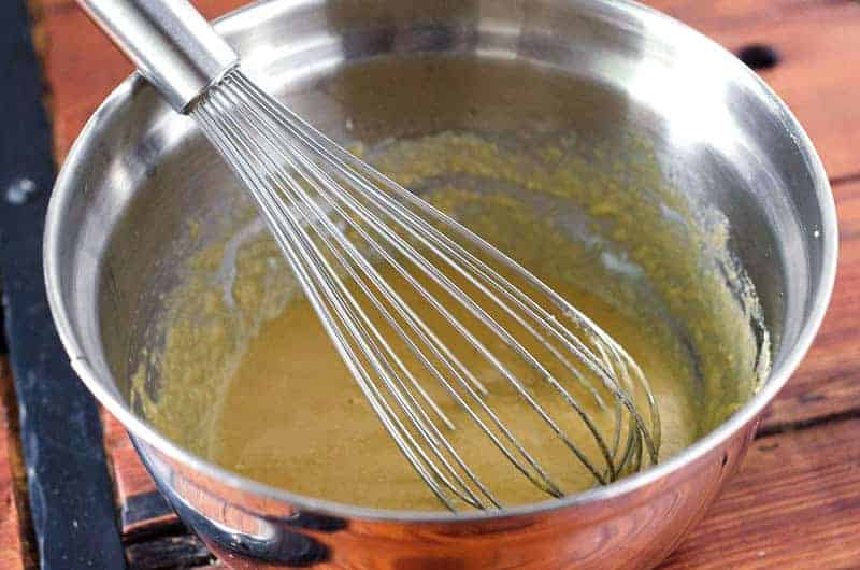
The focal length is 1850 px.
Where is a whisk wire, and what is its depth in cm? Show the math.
Location: (384, 379)
Endpoints: (200, 101), (613, 479)
Span in pixels = sqrt((613 - 200)^2 + (479 - 101)^2) = 560 px
Actual span ≈ 14.0 cm
Depth = focal length * actual span / span in pixels = 1850 * 14.0 / 560 = 46.2 cm
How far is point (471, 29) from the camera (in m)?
0.507
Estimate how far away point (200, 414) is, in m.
0.507
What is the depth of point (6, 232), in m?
0.544
